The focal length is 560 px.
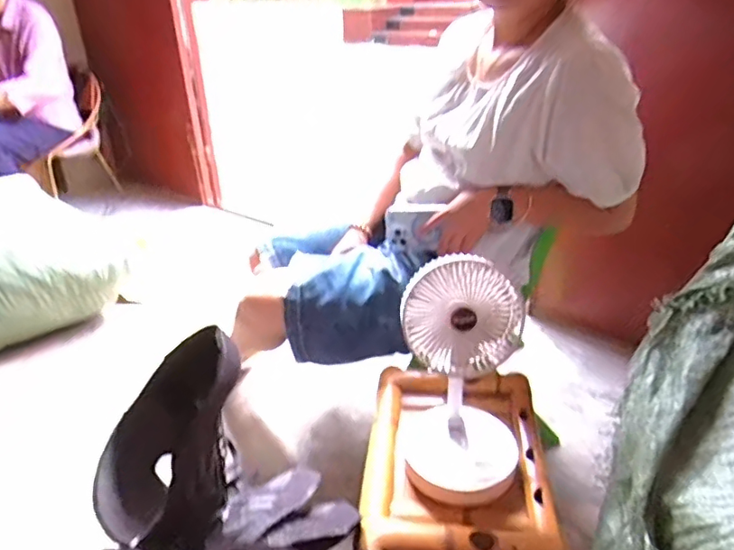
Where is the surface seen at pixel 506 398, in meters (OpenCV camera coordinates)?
(0.238, 0.210, 0.946)

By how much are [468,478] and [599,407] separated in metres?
0.590

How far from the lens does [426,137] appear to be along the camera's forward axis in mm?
1111

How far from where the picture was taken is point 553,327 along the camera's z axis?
5.174ft

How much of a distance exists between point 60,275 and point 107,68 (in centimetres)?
142.9

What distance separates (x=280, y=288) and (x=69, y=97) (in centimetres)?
173.1

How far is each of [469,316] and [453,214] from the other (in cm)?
30.5

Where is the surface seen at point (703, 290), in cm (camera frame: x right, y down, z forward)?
(42.6, 2.0, 70.2)

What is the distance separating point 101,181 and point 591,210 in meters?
2.363

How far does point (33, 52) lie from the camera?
207.5 centimetres

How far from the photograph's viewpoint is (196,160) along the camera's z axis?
2.474 metres

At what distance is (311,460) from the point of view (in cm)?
114.7

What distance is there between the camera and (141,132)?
2571 mm

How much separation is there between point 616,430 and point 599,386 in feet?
2.559

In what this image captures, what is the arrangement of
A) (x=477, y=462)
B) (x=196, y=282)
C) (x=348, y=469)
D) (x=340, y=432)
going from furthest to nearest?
(x=196, y=282) > (x=340, y=432) > (x=348, y=469) > (x=477, y=462)

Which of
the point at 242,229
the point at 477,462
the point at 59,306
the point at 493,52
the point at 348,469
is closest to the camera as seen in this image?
the point at 477,462

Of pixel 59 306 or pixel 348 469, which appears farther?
pixel 59 306

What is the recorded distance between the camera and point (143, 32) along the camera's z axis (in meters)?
2.295

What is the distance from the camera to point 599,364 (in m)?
1.474

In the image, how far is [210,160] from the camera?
2.474m

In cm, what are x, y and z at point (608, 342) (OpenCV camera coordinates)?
(67.8, 18.9, 155.4)

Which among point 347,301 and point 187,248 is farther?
point 187,248

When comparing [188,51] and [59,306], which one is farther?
[188,51]
